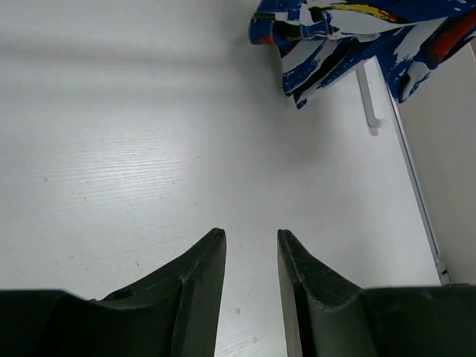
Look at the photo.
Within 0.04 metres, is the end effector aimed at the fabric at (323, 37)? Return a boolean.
False
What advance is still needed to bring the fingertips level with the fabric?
Approximately 0.315 metres.
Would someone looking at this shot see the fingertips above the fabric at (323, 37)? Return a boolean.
False.
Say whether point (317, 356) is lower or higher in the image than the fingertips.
Lower.
